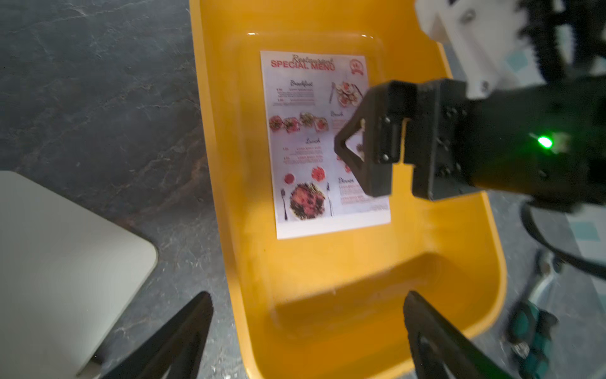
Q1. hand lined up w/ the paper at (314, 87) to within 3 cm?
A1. no

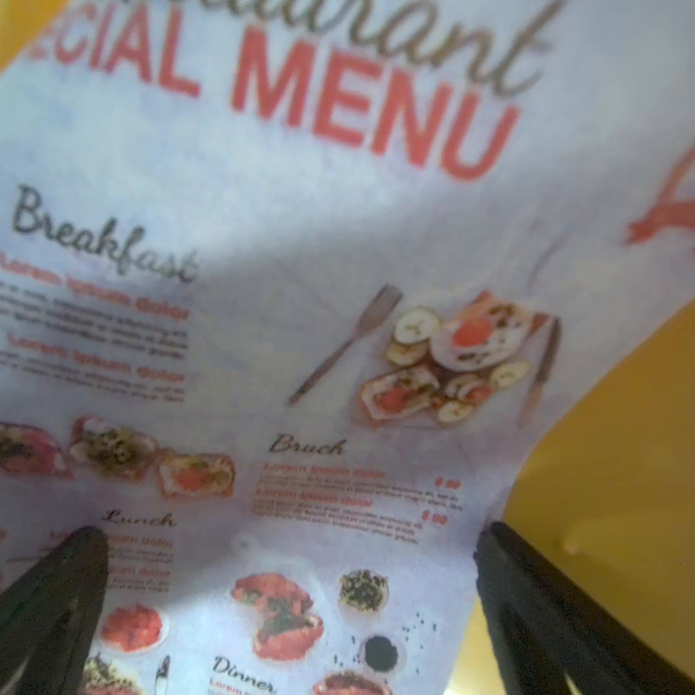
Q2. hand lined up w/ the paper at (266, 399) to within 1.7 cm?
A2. no

